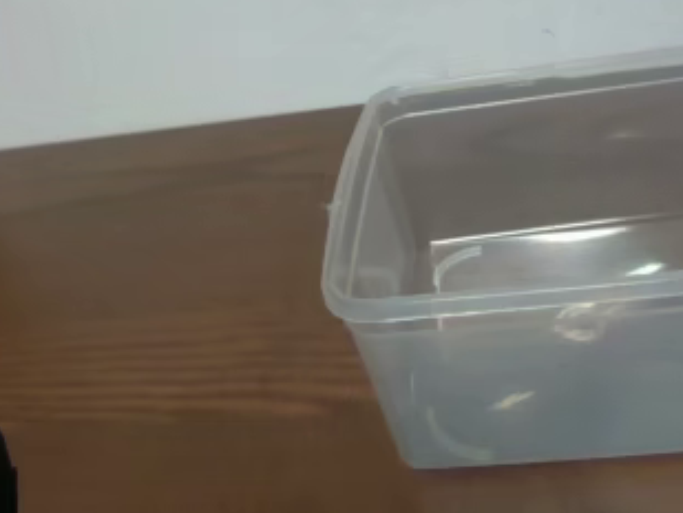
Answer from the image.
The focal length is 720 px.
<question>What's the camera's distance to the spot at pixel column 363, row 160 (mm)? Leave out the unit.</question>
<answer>315</answer>
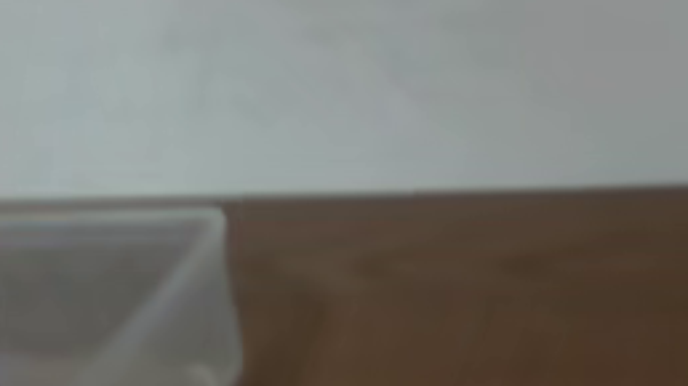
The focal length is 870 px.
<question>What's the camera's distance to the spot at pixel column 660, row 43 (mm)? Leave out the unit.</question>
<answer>572</answer>
